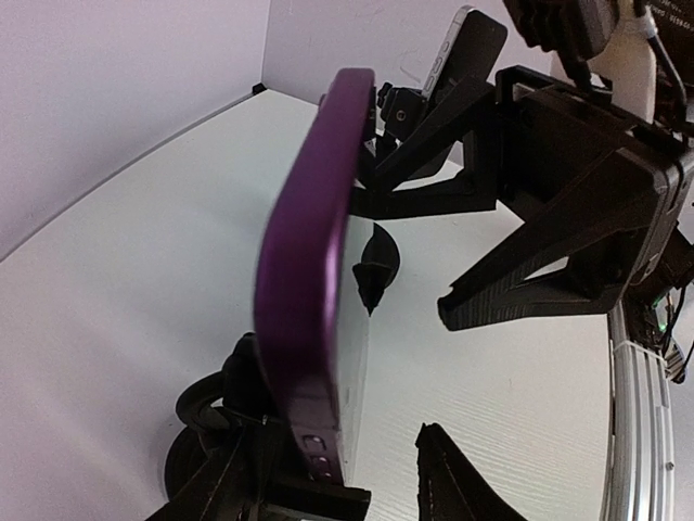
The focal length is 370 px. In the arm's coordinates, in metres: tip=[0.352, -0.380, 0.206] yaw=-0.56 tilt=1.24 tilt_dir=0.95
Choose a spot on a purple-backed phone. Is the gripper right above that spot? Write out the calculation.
Purple-backed phone: at (309, 314)
Where the gripper would land: (287, 511)
Offset right in the image ≈ -0.015 m, ignoring height (the point only appears right of the landing spot because of the viewpoint)
Offset up in the image ≈ -0.004 m
Image right, in the arm's axes = (cos(yaw), sin(yaw)) = (cos(-0.56), sin(-0.56)) = (0.847, -0.531)
Image up, in the arm's axes = (-sin(yaw), cos(yaw)) = (0.531, 0.847)
Move = offset right × image right + offset up × image up = -0.015 × (0.847, -0.531) + (-0.004) × (0.531, 0.847) = (-0.015, 0.005) m
Goal = tip + move = (0.352, -0.380) + (-0.015, 0.005) = (0.337, -0.375) m
Length of the move = √((-0.015)² + 0.005²) = 0.016 m
Lined up (within 0.02 m)? 0.016 < 0.02, so yes
